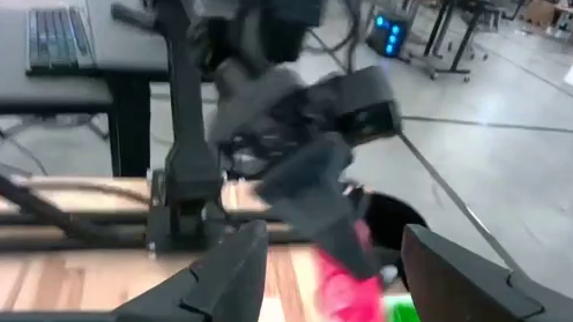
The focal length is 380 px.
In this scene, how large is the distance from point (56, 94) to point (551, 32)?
7.071m

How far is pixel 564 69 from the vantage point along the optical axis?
5474 millimetres

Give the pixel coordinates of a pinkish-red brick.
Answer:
[347,287]

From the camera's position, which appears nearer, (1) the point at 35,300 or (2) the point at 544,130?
(1) the point at 35,300

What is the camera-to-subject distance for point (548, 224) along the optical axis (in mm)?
2376

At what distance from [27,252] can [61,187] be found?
5.88 inches

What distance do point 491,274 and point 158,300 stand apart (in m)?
0.062

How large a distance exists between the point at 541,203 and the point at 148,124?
2.738 meters

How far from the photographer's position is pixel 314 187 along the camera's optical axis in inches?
8.49

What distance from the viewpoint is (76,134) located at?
2255 mm

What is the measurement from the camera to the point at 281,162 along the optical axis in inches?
8.64

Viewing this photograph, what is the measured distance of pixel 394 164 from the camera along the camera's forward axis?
105.76 inches

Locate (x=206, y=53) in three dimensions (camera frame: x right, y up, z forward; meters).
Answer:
(-0.067, 0.090, 0.320)

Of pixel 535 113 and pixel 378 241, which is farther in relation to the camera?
pixel 535 113

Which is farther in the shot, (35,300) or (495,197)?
(495,197)

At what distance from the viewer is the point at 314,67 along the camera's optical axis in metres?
3.757

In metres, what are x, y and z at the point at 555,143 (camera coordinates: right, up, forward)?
(2.607, 0.169, 3.518)

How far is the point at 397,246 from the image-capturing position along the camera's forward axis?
0.645 meters
